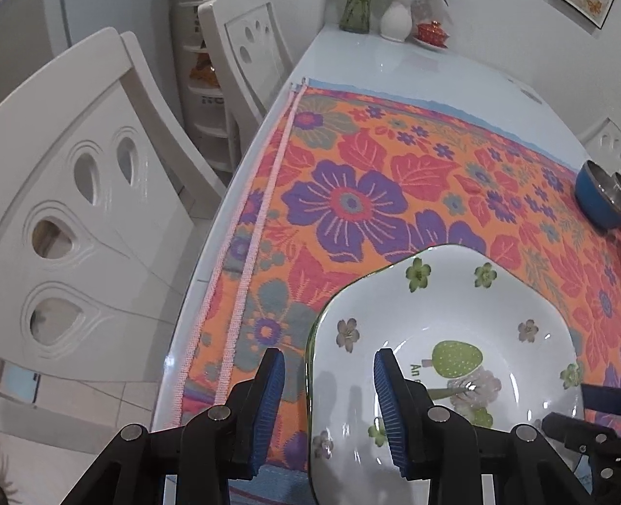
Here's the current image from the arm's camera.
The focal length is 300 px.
The distance between the lens and the surface at (248, 334) is 18.6 cm.
In camera coordinates, the surface at (157, 242) has a depth of 29.5 cm.
Along the camera's viewing axis, the bench at pixel (403, 67) is 54.9 cm out.
The camera's distance to the surface at (409, 50) comes out to 66.7 cm.
With the surface at (106, 158) set to zero depth, the surface at (392, 157) sits at 8.6 cm.
In this photo, of the surface at (524, 225) and the surface at (444, 447), the one closer to the camera is the surface at (444, 447).
